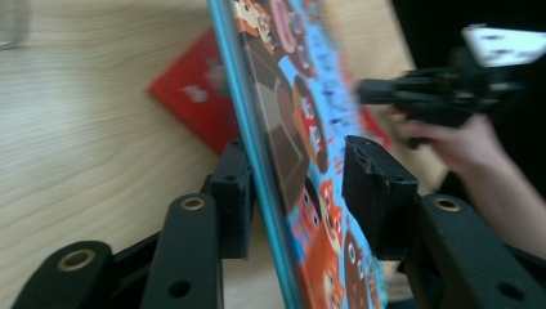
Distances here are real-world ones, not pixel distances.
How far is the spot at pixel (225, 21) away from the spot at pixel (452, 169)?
About 36.6 cm apart.
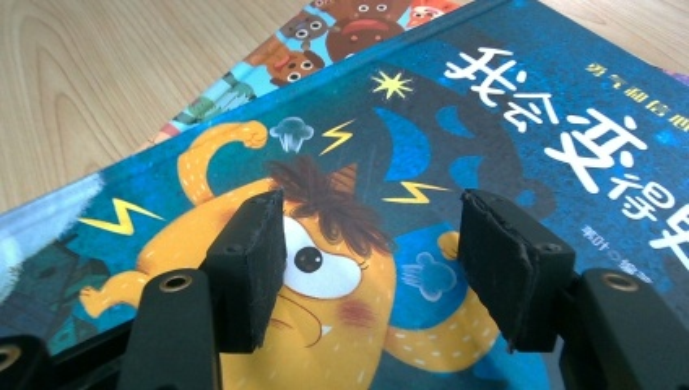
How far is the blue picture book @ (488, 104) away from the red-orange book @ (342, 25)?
About 8.9 cm apart.
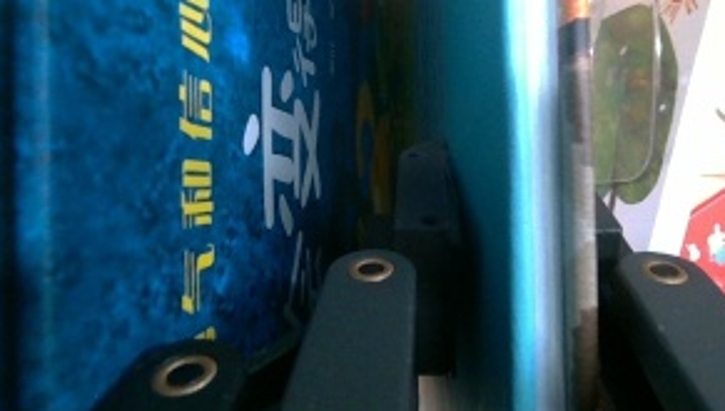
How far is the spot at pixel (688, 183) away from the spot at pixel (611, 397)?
About 20.1 cm apart.
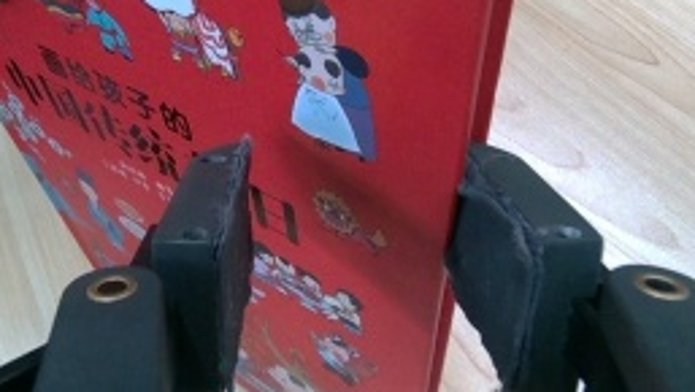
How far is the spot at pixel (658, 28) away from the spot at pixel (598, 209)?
About 10.3 cm apart.
